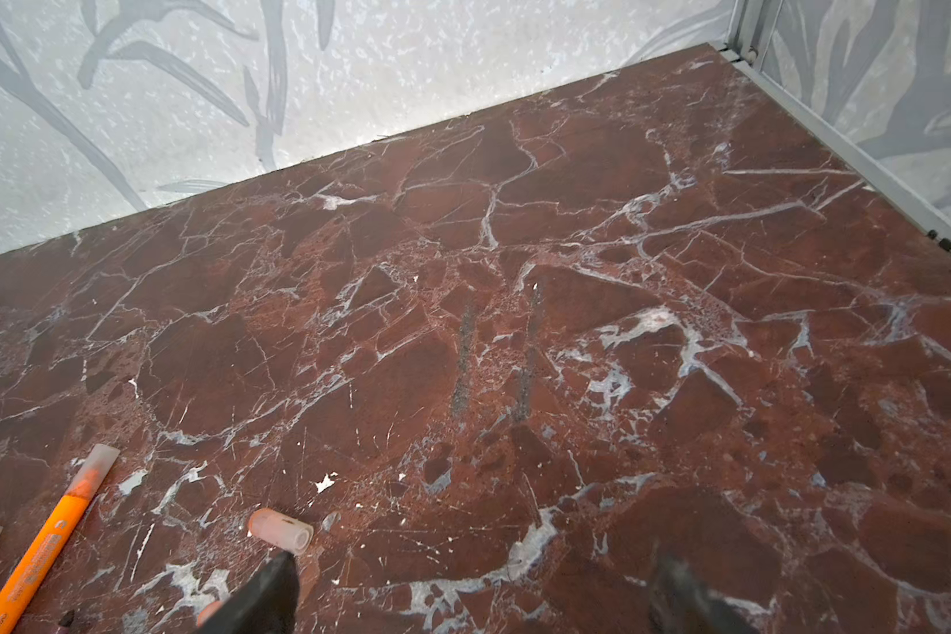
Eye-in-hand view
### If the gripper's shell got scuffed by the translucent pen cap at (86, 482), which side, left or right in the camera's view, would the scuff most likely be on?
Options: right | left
left

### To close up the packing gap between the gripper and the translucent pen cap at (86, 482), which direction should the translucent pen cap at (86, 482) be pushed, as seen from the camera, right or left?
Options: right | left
right

